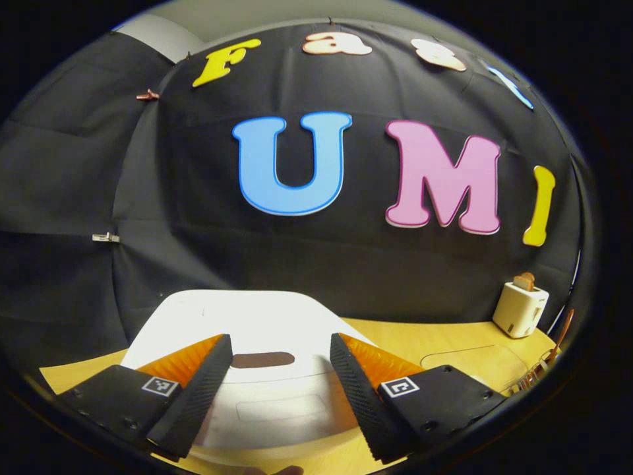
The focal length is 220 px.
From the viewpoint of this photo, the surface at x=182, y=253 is 65.7 cm away.
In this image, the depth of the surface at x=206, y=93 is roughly 51.2 cm.
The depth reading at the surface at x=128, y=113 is 43.3 cm.
